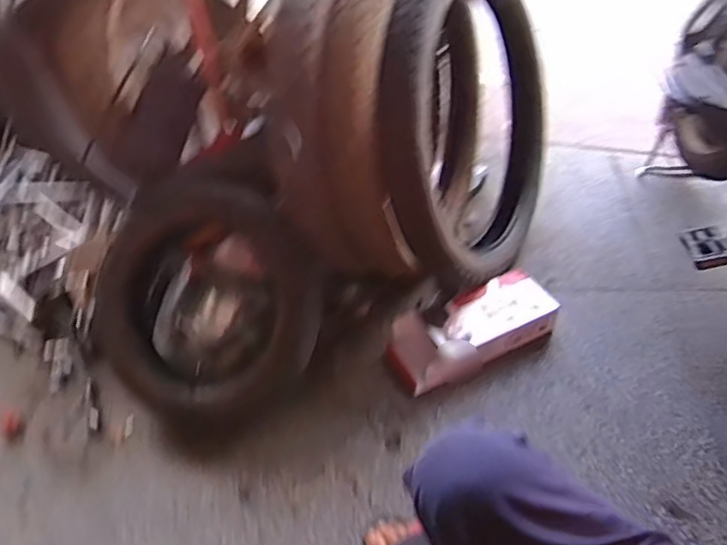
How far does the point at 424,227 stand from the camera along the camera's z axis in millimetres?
944

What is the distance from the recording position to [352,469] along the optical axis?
0.94 metres

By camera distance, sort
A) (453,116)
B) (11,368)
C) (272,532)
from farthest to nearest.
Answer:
(453,116) → (11,368) → (272,532)

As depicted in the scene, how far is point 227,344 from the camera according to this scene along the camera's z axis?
1077 millimetres

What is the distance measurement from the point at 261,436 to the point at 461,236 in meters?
0.64

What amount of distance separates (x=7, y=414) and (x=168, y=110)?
570mm

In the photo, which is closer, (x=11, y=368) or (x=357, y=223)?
(x=357, y=223)

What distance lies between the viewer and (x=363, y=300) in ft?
4.11

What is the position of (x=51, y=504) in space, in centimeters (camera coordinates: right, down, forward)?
(-46.1, 34.3, 90.3)

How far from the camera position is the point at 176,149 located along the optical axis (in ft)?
3.37

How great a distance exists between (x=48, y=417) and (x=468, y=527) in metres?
0.83

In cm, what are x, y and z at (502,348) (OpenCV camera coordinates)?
(24.9, 13.6, 109.3)

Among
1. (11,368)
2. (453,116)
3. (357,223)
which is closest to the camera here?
(357,223)

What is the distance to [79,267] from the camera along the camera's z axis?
1148 millimetres

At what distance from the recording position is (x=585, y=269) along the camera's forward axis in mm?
1253

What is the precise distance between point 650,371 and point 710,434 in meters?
0.13

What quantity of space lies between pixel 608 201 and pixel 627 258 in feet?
0.62

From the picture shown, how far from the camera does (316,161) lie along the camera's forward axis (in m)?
0.91

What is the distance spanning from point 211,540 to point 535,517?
59.0 cm

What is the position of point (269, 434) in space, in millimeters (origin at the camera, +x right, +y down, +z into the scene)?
(-147, 253, 956)

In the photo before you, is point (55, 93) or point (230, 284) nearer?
point (55, 93)

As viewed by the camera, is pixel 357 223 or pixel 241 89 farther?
pixel 241 89

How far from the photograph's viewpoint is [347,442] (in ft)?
3.15
